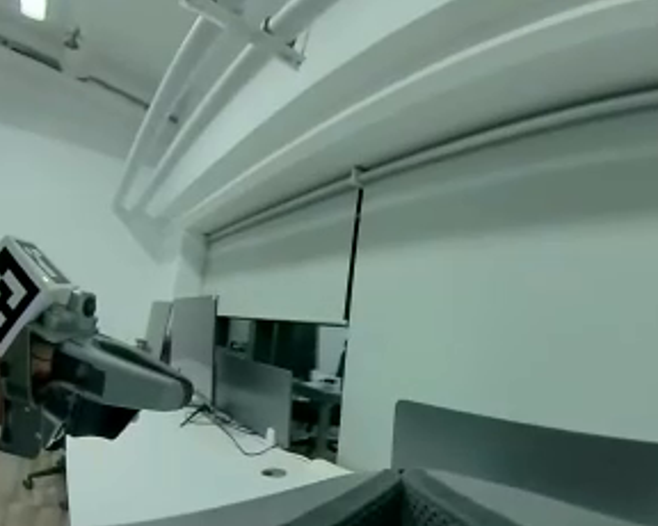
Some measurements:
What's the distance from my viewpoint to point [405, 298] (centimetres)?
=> 109.2 centimetres.
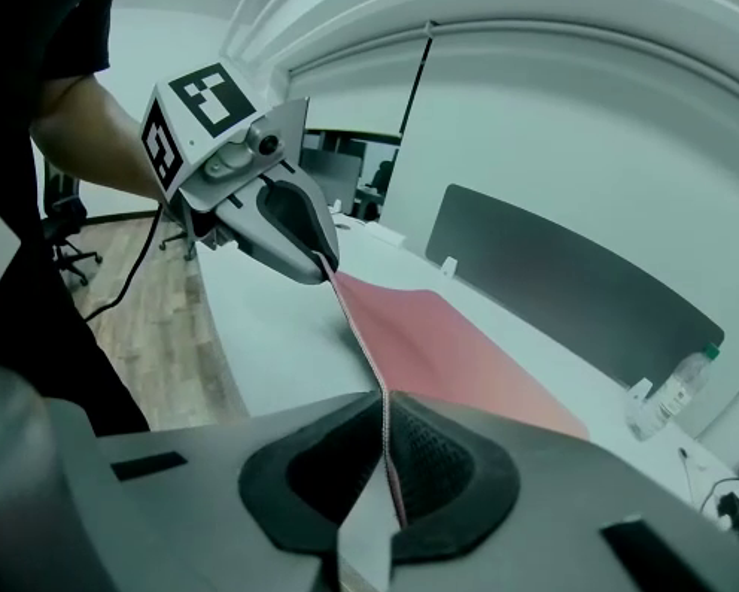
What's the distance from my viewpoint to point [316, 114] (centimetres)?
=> 145.5 centimetres.
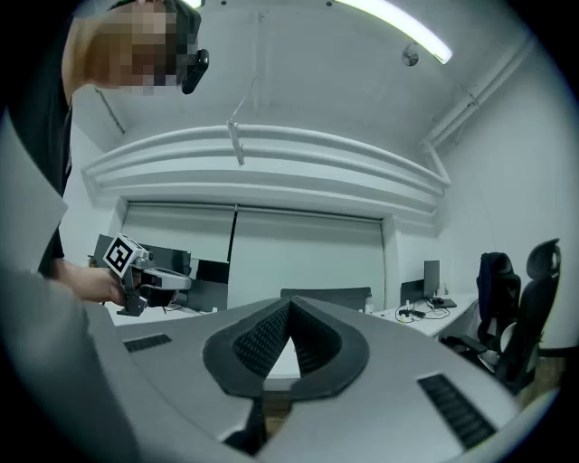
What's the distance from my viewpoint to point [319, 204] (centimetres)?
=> 136.4 centimetres.
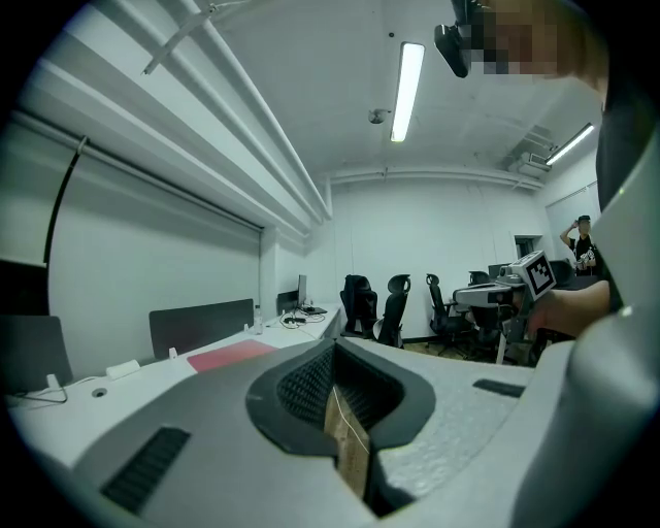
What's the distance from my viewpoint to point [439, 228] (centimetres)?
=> 233.0 centimetres.
